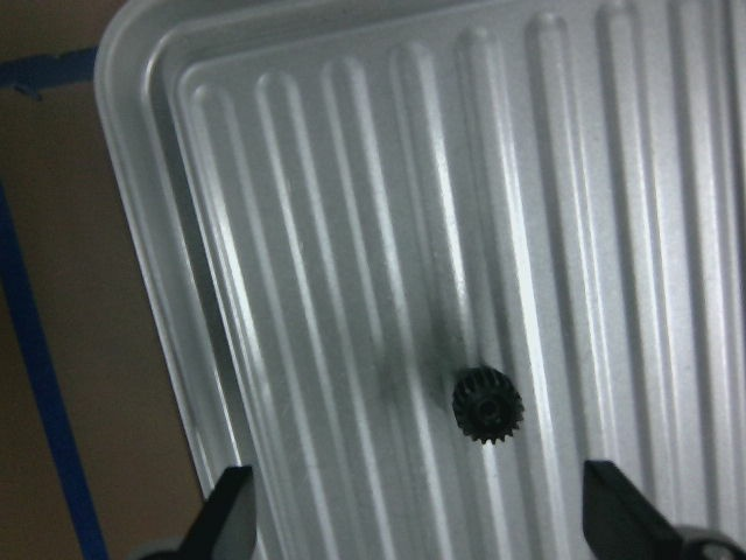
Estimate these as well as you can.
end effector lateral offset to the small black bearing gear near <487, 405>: right by 2.3 centimetres
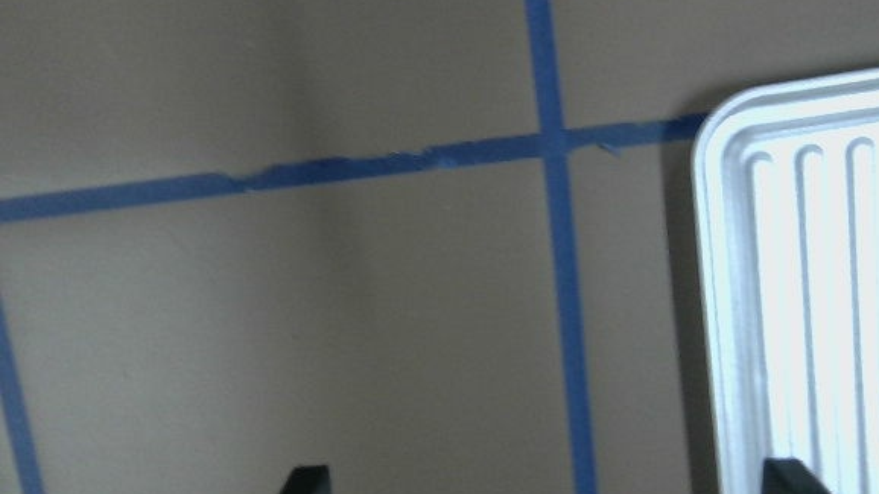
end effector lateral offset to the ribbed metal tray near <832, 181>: right by 12.4 centimetres
